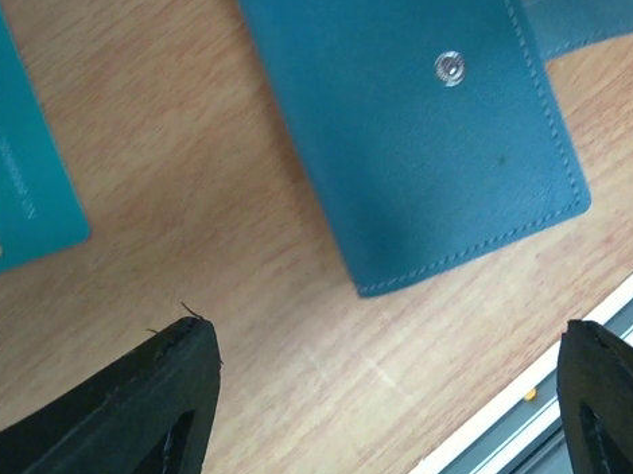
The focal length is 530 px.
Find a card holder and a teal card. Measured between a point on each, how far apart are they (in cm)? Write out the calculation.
Card holder: pixel (381, 4), depth ≈ 14.1 cm
Teal card: pixel (19, 208), depth ≈ 15.0 cm
Gap across the image ≈ 11.8 cm
Depth gap = 15.0 - 14.1 = 0.9 cm
Straight-line distance = sqrt(gap across the image^2 + depth gap^2) = sqrt(11.8^2 + 0.9^2) = 11.8 cm
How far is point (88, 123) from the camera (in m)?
0.152
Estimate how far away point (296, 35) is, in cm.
13.9
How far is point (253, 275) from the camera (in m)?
0.159
